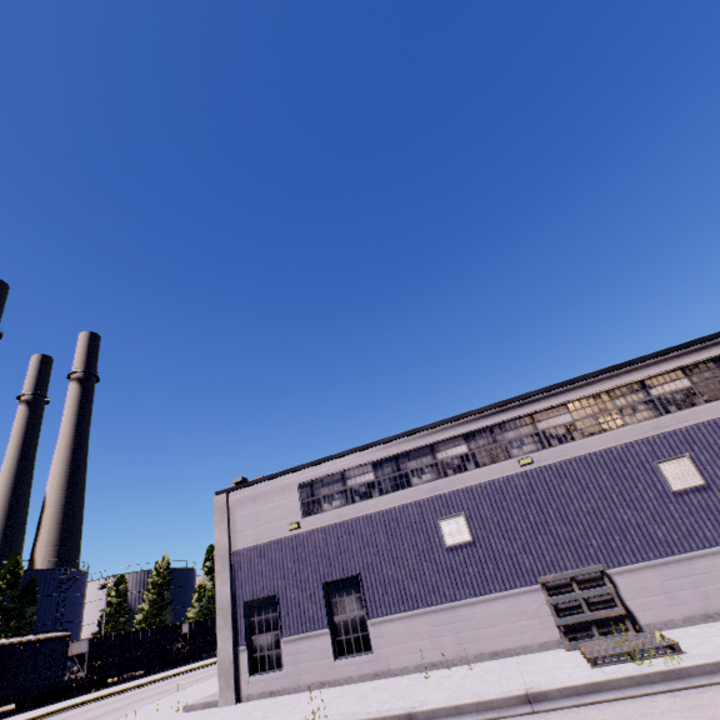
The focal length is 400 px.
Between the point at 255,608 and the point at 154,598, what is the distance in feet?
178

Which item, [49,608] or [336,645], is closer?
[336,645]

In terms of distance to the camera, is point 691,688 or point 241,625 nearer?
point 691,688

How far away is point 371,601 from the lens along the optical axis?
1406 centimetres

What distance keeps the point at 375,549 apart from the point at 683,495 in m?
10.2

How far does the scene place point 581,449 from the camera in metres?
14.2

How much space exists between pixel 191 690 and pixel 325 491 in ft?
48.0

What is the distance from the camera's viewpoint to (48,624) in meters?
46.0

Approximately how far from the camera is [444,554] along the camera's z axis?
14.0 meters

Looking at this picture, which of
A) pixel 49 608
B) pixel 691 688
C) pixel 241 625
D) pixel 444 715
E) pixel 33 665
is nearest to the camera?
pixel 691 688

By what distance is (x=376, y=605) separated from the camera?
14.0 meters

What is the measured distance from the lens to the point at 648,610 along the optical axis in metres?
11.7

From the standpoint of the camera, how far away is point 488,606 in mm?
12921

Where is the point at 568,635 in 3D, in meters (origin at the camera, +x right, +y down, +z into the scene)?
(6.11, 8.20, 11.64)

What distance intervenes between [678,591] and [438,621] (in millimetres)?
7089

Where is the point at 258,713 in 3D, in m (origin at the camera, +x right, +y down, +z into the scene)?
(-3.14, 10.93, 11.70)

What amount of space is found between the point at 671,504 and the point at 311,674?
13244 millimetres

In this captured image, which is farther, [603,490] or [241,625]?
[241,625]

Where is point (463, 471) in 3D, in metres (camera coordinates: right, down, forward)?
(3.90, 4.38, 15.23)

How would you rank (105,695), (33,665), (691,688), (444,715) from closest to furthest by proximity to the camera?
1. (691,688)
2. (444,715)
3. (105,695)
4. (33,665)

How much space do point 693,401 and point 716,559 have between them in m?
4.93

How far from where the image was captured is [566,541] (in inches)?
514

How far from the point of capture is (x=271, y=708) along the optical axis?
11999 millimetres
